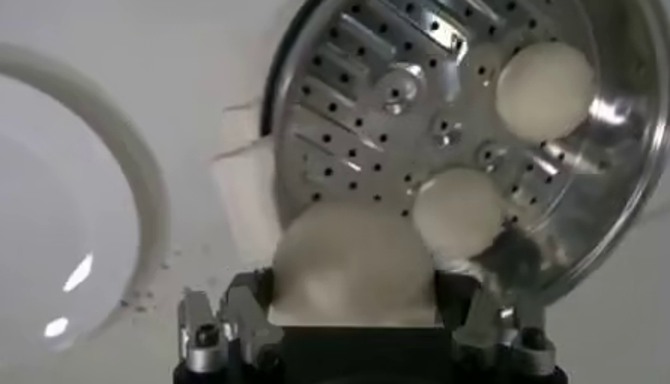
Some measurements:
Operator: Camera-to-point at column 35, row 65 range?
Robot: 437 mm.
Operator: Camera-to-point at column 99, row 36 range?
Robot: 441 mm.
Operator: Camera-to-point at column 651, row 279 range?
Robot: 689 mm.
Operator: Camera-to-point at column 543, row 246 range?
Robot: 426 mm.
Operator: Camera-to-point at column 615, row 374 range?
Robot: 759 mm.
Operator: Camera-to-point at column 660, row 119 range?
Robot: 362 mm.
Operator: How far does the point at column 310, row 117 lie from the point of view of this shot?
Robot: 372 mm.
